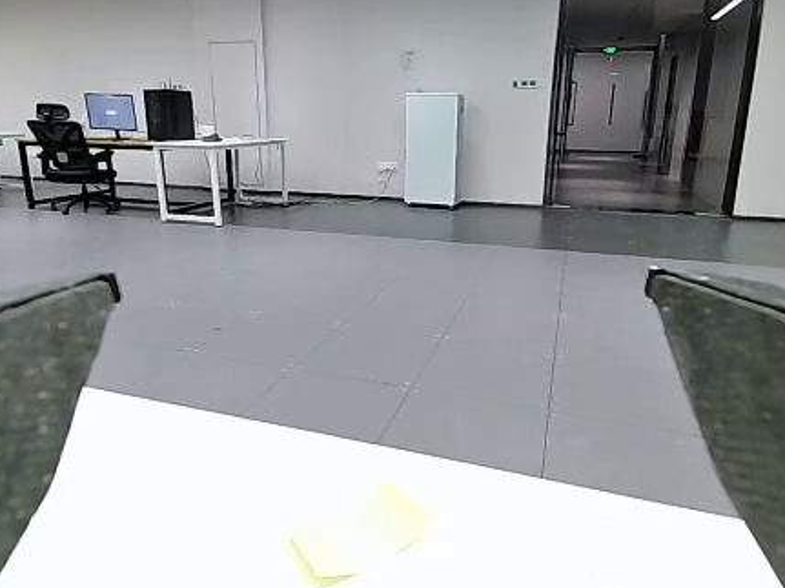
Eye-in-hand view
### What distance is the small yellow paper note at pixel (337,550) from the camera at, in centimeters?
34.9

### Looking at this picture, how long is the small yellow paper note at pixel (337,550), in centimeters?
8.6

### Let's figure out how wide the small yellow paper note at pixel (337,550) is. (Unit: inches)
1.5

